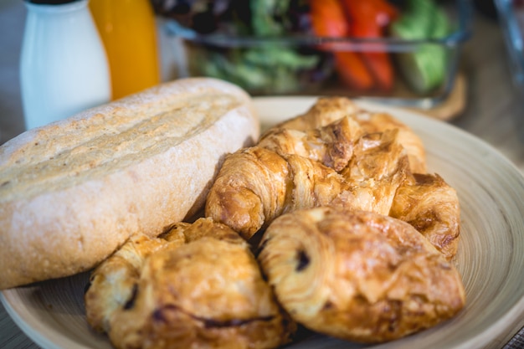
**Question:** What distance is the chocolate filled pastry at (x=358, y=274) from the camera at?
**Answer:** 16 in.

